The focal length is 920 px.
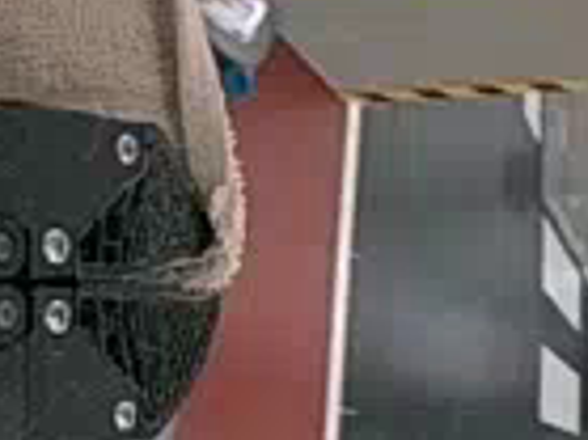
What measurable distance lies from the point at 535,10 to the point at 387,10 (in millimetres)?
390

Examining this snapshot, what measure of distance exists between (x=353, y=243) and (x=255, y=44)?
1067 mm

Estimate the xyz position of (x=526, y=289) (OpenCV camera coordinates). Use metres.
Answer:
(1.518, 0.454, 5.884)

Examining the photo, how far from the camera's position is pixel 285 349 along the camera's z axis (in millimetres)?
2652

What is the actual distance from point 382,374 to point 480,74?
1.207 meters

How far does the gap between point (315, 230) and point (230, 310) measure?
57.3cm

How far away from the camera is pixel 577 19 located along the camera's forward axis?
2.344 m

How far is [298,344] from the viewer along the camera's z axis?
8.957 feet

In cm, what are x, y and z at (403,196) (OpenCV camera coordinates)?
(43.7, -9.2, 363.6)

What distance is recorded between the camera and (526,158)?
6.007m

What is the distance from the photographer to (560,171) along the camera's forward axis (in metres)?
6.837

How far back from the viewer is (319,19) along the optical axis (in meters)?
2.575

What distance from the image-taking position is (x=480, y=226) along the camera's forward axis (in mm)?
4802

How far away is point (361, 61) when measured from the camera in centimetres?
277.4

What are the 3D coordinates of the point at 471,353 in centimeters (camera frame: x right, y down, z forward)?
(88.5, 66.7, 453.1)

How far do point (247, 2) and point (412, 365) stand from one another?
1912 mm

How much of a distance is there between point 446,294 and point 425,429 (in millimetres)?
653

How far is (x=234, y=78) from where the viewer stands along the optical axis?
2.249 metres
